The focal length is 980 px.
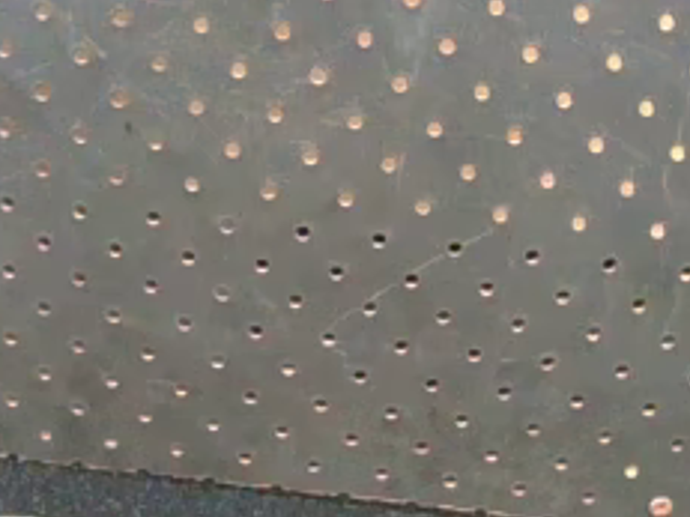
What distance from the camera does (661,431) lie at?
1.177 ft

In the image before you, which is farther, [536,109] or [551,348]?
[551,348]

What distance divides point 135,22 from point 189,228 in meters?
0.07

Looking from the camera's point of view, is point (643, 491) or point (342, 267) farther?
point (643, 491)

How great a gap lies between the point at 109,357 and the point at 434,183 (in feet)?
0.43

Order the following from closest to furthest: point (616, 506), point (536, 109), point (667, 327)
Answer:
point (536, 109), point (667, 327), point (616, 506)

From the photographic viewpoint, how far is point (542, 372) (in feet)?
1.16

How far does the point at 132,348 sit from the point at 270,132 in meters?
0.09

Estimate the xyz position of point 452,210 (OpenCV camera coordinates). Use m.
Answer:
(0.035, -0.015, 0.335)

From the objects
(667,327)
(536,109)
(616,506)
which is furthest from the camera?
(616,506)

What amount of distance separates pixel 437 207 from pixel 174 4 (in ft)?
0.35

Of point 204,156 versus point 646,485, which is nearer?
point 204,156

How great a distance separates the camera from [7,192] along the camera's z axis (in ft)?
1.10

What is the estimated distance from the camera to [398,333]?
34.9 centimetres

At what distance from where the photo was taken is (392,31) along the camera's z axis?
317 millimetres

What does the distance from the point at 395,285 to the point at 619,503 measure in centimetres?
12.1

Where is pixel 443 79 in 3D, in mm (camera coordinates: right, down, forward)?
(30, -55, 322)

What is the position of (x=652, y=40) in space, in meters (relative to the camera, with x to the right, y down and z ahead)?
(0.092, -0.065, 0.317)

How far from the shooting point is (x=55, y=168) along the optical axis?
0.33 m

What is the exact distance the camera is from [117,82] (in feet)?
1.06

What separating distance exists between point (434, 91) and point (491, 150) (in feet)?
0.09

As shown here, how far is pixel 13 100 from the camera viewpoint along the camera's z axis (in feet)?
1.07

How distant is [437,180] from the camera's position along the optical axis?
0.33 m
